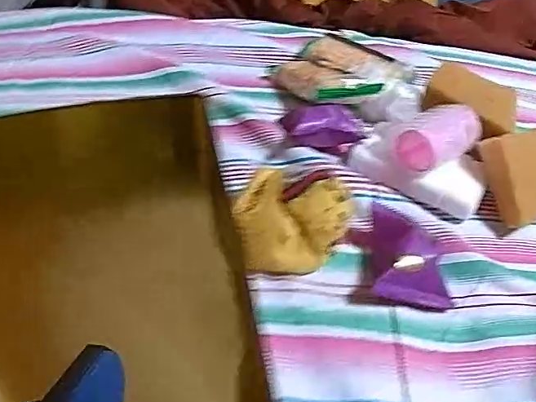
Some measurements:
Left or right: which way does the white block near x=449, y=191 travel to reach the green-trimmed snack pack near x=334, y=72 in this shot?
left
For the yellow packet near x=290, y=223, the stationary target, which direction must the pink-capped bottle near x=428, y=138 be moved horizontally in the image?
left
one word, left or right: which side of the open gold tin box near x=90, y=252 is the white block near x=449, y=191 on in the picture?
right
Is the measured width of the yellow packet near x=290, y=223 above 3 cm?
yes
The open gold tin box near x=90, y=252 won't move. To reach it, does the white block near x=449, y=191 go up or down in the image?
down
